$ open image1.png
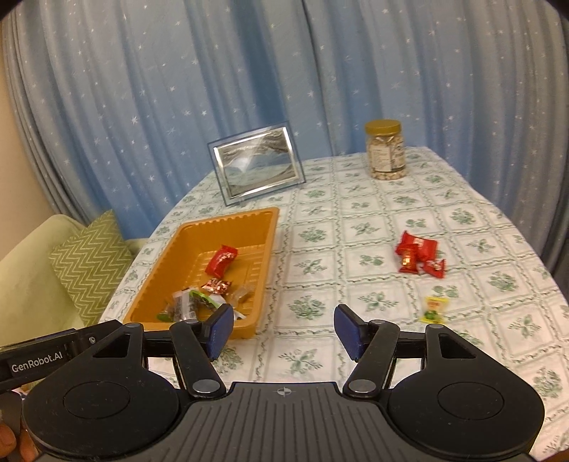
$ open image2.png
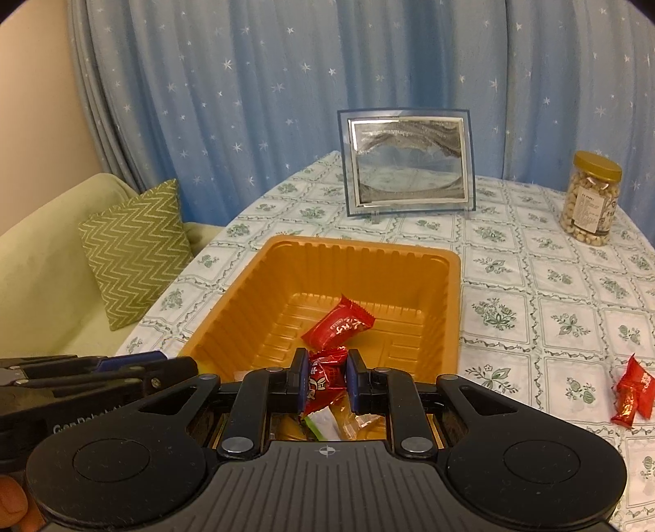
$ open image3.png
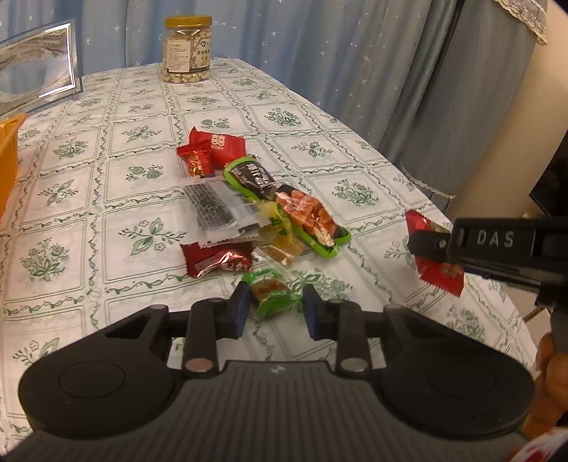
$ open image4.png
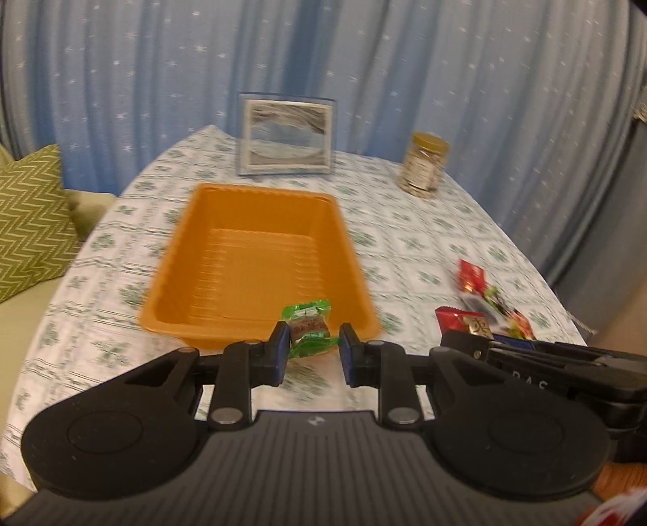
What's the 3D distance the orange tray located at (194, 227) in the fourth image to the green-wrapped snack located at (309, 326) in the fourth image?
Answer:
27.1 cm
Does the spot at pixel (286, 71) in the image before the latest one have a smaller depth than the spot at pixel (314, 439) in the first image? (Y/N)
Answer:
N
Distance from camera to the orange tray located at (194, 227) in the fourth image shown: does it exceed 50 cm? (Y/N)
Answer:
N
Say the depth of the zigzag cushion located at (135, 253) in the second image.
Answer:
77.4 cm
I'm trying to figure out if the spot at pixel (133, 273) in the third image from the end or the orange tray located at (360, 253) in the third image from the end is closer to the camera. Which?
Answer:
the orange tray located at (360, 253) in the third image from the end
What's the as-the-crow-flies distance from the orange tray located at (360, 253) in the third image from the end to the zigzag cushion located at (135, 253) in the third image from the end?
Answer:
75.8 cm
